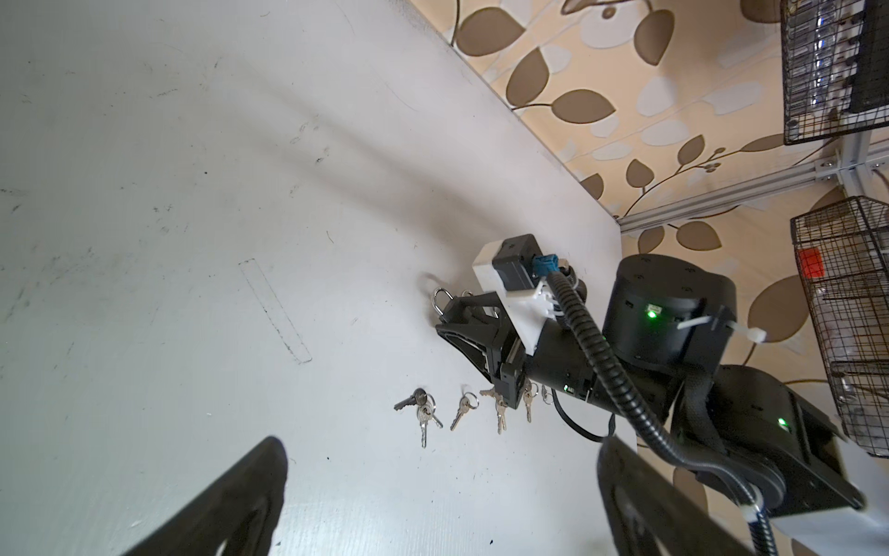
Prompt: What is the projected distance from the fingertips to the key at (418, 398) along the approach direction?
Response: 17.8cm.

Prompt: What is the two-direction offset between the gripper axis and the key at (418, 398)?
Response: Left 2.4cm, down 16.6cm.

